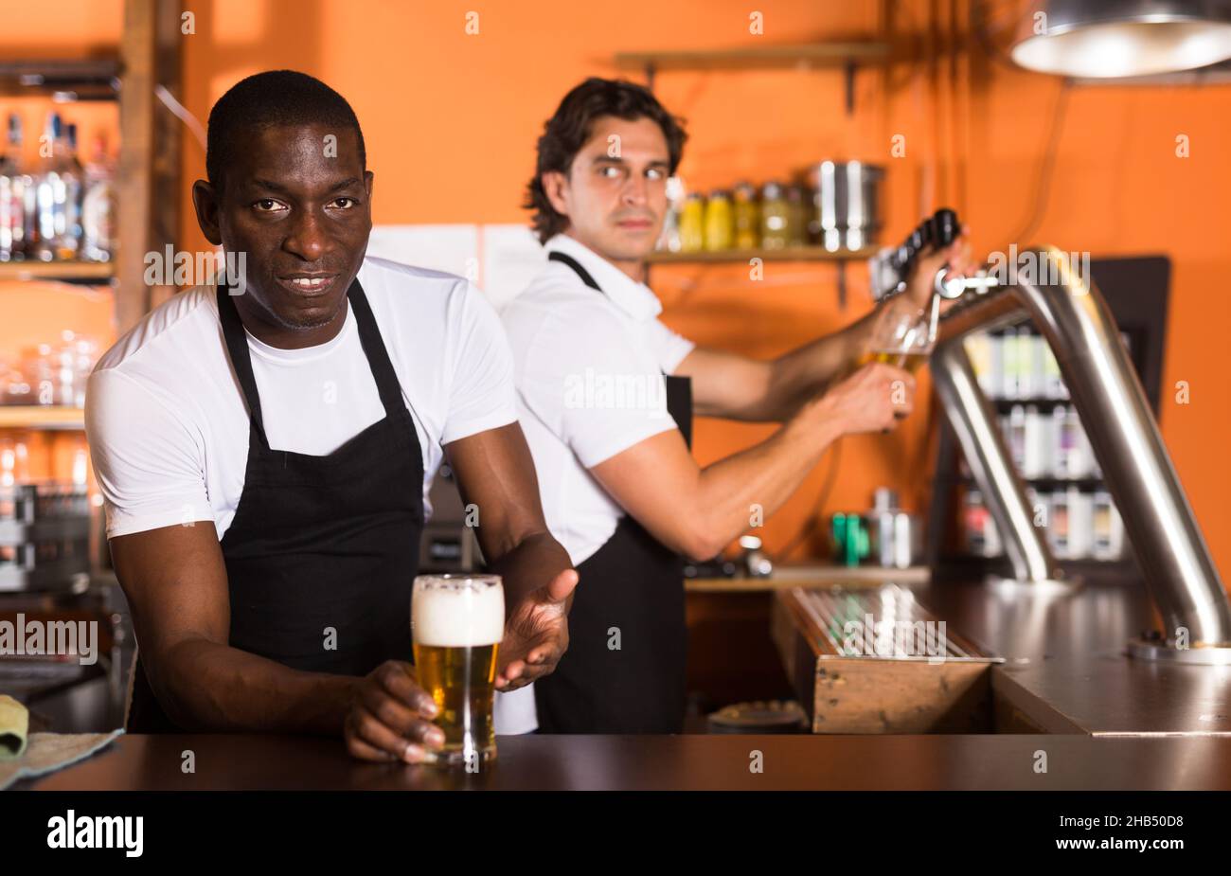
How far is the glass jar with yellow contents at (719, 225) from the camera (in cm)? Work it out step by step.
Opposite edges: (719, 190), (719, 251)
True size ≈ 17.0 cm
Size in the image = 251 − 190 = 61 px
Focal length ≈ 1250 px
Distance from the camera = focal length × true size / size in the image = 1250 × 17.0 / 61 = 348.4 cm
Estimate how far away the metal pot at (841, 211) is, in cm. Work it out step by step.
Opposite edges: (848, 160), (848, 251)
True size ≈ 25.0 cm
Size in the image = 251 − 160 = 91 px
Distance from the camera = focal length × true size / size in the image = 1250 × 25.0 / 91 = 343.4 cm
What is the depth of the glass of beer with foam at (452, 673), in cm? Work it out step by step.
Opposite edges: (468, 574), (468, 771)
True size ≈ 14.9 cm
Size in the image = 771 − 574 = 197 px
Distance from the camera = focal length × true size / size in the image = 1250 × 14.9 / 197 = 94.5 cm
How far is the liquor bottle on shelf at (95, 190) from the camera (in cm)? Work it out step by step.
Opposite edges: (99, 132), (99, 262)
True size ≈ 36.3 cm
Size in the image = 262 − 132 = 130 px
Distance from the camera = focal length × true size / size in the image = 1250 × 36.3 / 130 = 349.0 cm
